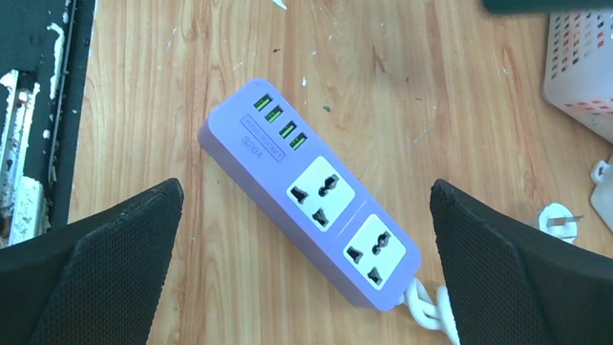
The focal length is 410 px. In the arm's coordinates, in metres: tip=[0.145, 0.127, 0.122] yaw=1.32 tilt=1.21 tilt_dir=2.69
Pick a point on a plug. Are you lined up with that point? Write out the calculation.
Plug: pixel (258, 139)
Going straight down, the gripper lands at: (222, 218)
Offset right in the image: about 0.010 m
Offset up in the image: about 0.042 m
Image right, in the arm's axes = (cos(yaw), sin(yaw)) = (cos(1.32), sin(1.32)) = (0.248, 0.969)
Image up, in the arm's axes = (-sin(yaw), cos(yaw)) = (-0.969, 0.248)
Move = offset right * image right + offset up * image up = 0.010 * (0.248, 0.969) + 0.042 * (-0.969, 0.248) = (-0.038, 0.020) m
Goal = tip + move = (0.145, 0.127) + (-0.038, 0.020) = (0.107, 0.147) m
Distance to move = sqrt((-0.038)^2 + 0.020^2) = 0.043 m
Lined up (within 0.02 m)? 0.043 >= 0.02, so no
